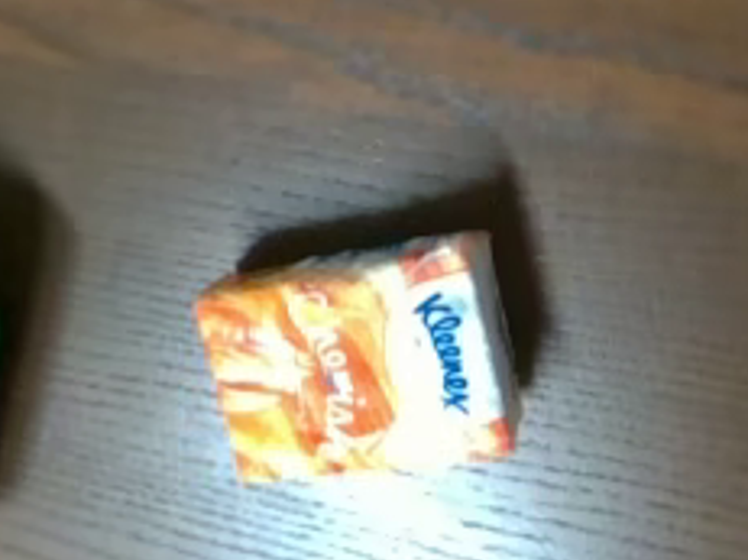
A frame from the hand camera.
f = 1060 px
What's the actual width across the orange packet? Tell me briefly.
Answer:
5.2 centimeters or so.
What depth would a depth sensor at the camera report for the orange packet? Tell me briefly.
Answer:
Estimated at 25.0 centimeters.
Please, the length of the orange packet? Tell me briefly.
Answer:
Around 7.4 centimeters long.
